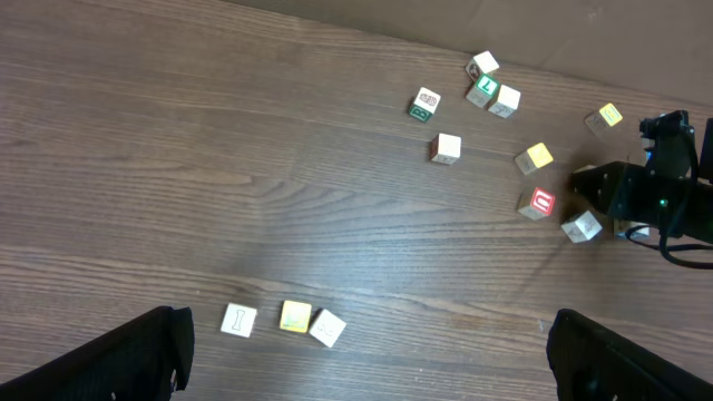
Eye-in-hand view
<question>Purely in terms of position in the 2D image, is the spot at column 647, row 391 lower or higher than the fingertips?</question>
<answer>lower</answer>
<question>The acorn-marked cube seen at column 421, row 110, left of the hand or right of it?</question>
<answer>right</answer>
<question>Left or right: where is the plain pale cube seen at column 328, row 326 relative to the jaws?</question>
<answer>left</answer>
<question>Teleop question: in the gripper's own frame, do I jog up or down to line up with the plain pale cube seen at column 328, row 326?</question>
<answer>down</answer>
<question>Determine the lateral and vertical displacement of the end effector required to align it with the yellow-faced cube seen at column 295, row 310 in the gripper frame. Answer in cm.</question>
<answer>left 6.7 centimeters, down 20.5 centimeters</answer>
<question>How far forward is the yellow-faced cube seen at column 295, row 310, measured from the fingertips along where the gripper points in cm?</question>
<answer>22.8 centimeters</answer>
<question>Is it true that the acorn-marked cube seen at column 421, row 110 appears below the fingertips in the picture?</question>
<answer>no</answer>
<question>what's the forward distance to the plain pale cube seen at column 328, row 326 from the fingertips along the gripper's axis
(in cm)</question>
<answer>22.1 centimeters</answer>
